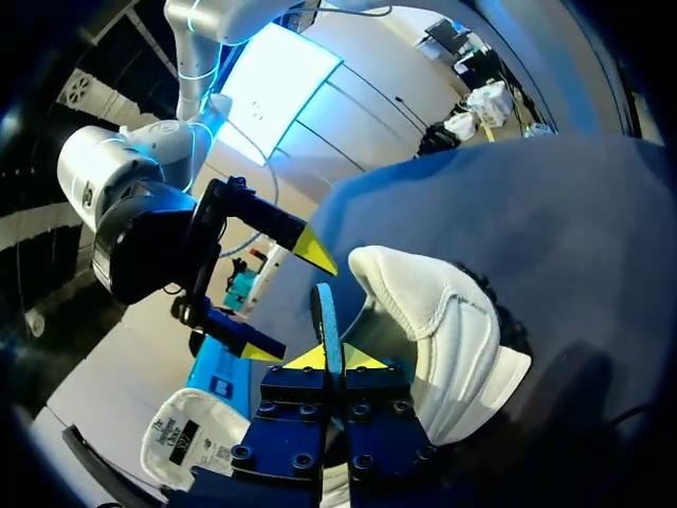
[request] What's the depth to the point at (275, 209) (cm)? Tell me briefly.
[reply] Measured from the camera, the point at (275, 209) is 14.5 cm away.
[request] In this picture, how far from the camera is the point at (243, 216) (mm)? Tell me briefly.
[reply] Measured from the camera, the point at (243, 216) is 146 mm away.
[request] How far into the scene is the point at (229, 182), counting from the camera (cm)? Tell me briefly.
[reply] Measured from the camera, the point at (229, 182) is 13.7 cm away.
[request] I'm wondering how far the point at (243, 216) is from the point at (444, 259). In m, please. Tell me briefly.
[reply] The point at (243, 216) lies at a distance from the point at (444, 259) of about 0.192 m.
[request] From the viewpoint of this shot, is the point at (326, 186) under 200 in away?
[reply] yes
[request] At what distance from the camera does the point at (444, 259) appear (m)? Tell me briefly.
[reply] From the lens, the point at (444, 259) is about 0.213 m away.
